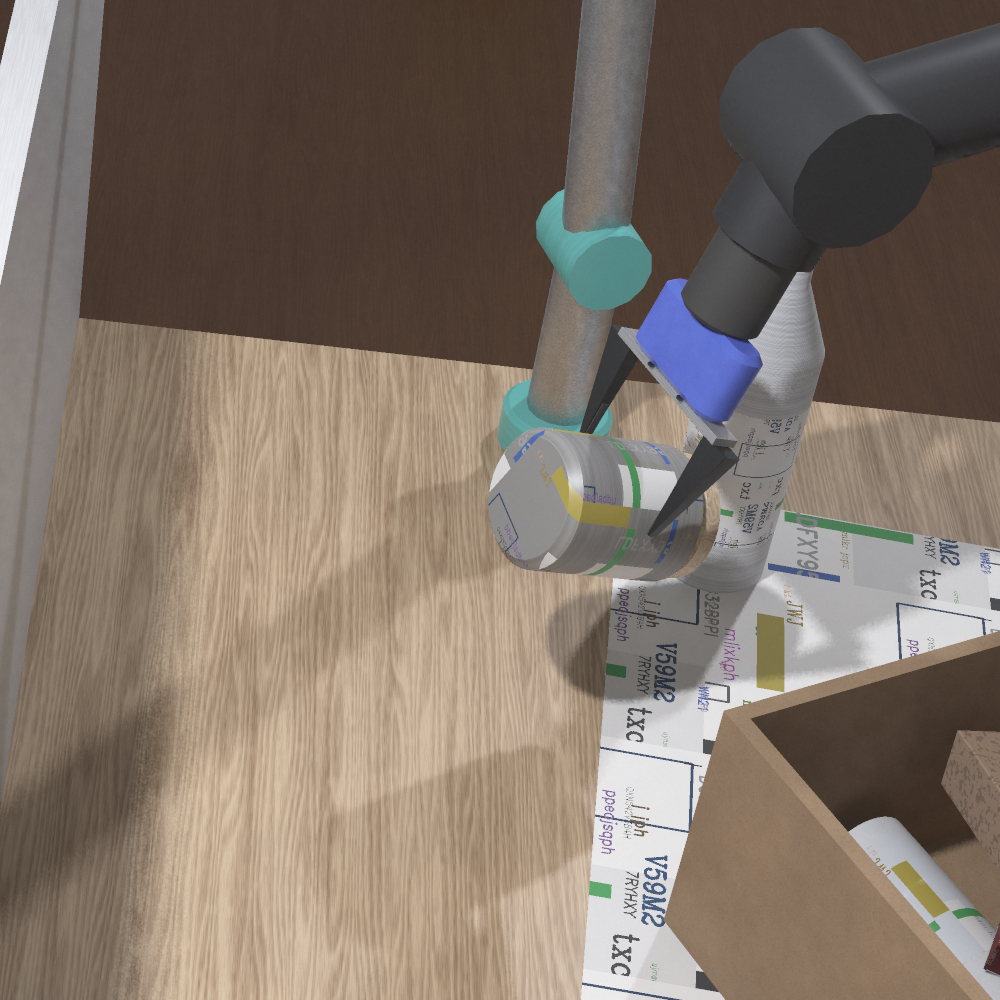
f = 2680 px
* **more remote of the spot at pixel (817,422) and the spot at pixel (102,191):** The spot at pixel (102,191)
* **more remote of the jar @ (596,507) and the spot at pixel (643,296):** The spot at pixel (643,296)
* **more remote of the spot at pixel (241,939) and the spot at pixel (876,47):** The spot at pixel (876,47)
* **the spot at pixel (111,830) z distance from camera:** 5.2 feet
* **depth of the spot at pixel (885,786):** 5.3 feet
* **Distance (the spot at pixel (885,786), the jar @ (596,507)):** 0.8 feet
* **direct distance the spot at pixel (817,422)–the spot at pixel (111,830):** 2.3 feet
